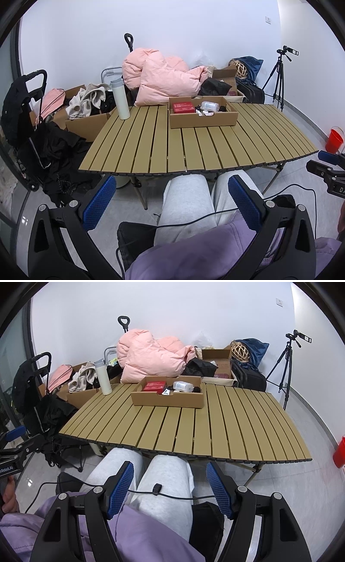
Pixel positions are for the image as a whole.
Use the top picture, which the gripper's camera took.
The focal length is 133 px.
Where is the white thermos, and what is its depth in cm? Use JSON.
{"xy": [120, 98], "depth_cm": 60.4}
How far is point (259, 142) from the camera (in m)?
0.463
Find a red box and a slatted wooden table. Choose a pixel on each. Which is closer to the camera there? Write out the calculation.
Red box: at (183, 107), depth ≈ 65.0 cm
Slatted wooden table: at (194, 149), depth ≈ 46.1 cm
Compare the depths: 46.1 < 65.0
Answer: slatted wooden table
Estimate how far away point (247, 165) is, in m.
0.380
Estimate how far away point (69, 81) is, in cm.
106.9
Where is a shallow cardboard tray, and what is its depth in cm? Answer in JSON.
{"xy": [202, 123], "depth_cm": 55.7}
